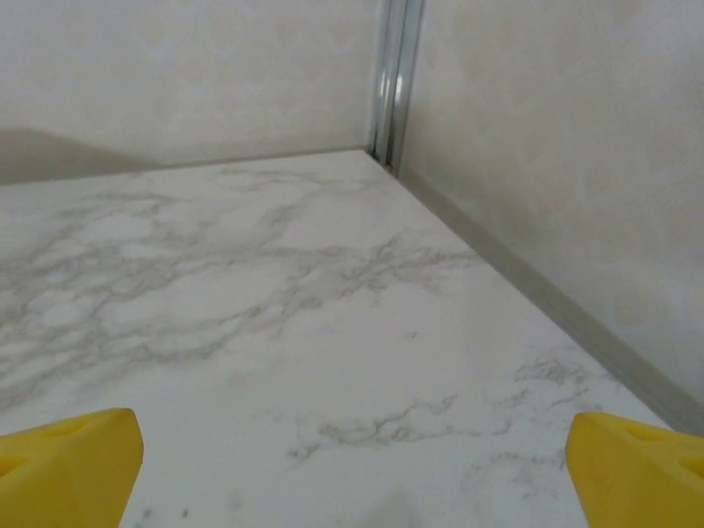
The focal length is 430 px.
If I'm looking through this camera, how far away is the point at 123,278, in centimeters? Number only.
30.4

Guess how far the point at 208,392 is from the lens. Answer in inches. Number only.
9.3

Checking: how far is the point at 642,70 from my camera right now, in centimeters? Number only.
27.3

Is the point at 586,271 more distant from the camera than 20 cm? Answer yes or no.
Yes

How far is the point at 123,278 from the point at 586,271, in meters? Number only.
0.349

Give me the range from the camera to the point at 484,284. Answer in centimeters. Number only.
33.5

